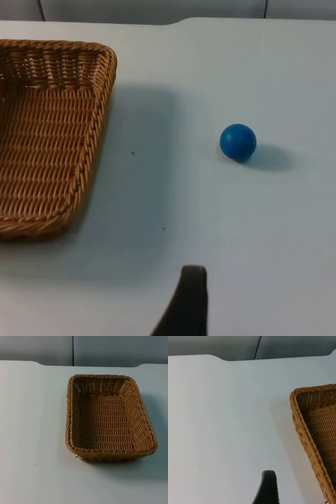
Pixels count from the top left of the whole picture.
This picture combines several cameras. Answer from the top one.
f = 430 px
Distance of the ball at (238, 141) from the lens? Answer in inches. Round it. 20 inches
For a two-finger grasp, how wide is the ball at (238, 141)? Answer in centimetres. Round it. 5 centimetres
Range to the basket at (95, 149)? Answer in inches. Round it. 19 inches
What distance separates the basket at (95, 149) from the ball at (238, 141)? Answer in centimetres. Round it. 16 centimetres
